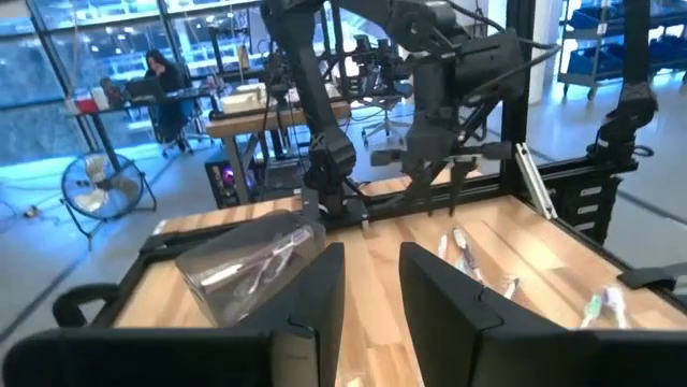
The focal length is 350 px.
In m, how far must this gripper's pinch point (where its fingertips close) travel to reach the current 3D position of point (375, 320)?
0.369

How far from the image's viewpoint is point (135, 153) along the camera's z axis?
13.193ft

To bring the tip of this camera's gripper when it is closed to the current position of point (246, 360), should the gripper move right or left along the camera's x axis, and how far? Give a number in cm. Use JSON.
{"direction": "left", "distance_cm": 2.0}

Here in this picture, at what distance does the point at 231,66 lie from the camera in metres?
3.364

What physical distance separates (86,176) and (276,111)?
2.056m

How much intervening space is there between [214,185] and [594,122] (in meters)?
3.703

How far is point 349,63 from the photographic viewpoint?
2472mm

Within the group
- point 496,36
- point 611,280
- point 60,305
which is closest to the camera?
point 496,36

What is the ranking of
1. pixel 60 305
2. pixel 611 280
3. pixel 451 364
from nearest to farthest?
pixel 451 364 → pixel 611 280 → pixel 60 305

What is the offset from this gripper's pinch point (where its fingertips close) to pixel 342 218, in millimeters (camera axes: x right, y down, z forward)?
(-15, 23, 560)

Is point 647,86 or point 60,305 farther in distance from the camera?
point 647,86

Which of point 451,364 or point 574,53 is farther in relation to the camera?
point 574,53

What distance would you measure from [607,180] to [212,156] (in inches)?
99.23

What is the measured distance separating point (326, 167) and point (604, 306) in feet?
1.455

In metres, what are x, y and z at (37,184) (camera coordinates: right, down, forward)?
(-3.434, -0.138, 3.823)

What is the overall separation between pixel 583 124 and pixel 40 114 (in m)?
5.770

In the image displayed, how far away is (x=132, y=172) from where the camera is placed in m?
3.112

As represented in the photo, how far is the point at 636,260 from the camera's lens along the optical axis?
1735 mm

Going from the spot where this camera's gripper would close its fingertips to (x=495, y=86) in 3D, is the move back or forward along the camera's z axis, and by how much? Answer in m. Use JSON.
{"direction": "forward", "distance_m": 0.300}

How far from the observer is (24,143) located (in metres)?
3.809

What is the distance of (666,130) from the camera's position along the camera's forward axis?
10.571ft

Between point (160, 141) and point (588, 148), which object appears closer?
point (588, 148)

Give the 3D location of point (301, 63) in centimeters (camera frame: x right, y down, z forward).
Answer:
(-7.3, -21.7, 56.7)

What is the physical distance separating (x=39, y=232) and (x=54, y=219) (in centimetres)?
25.3

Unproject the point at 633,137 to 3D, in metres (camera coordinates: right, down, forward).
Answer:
(0.584, -0.121, 0.697)

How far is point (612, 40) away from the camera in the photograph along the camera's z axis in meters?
3.707

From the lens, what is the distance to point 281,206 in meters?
0.792
